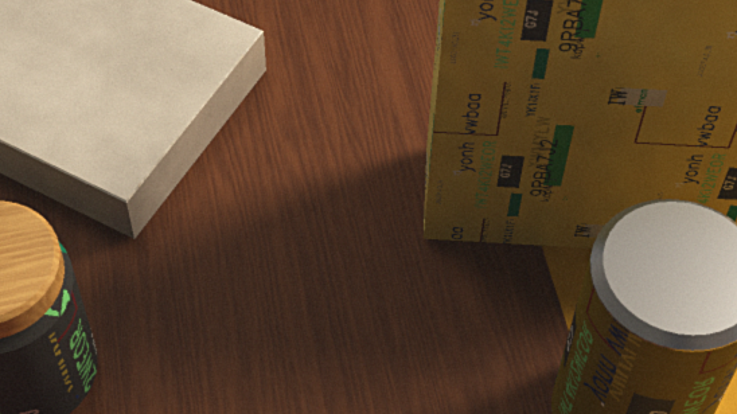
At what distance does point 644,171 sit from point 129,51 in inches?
10.23

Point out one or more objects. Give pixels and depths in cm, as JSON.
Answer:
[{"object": "box", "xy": [642, 32], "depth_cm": 52.9}, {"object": "jar", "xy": [4, 315], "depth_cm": 51.9}, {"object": "can", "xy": [656, 336], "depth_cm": 48.9}]

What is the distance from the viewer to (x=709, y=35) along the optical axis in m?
0.53

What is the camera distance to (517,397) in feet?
2.00

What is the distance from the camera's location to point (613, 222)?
0.52m

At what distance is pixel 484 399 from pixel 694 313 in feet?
0.46

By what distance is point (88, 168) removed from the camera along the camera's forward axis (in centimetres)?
63.7

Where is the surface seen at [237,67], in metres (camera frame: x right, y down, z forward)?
(-0.065, -0.069, 0.678)

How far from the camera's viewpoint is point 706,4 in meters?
0.52

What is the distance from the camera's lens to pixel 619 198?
0.62 meters

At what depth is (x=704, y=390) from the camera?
0.52 meters

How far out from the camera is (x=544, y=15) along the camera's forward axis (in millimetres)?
524

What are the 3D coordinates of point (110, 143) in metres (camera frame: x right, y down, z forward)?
(-0.122, -0.030, 0.645)
